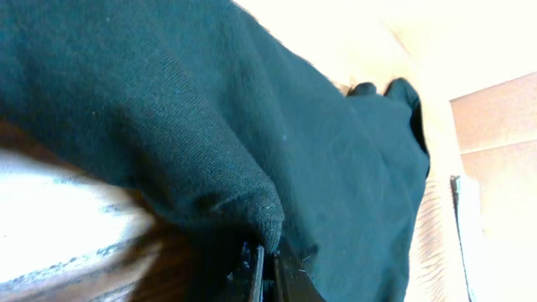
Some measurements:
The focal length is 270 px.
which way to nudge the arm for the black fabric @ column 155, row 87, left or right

left

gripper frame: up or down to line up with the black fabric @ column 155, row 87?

up

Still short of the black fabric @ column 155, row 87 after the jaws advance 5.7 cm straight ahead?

no

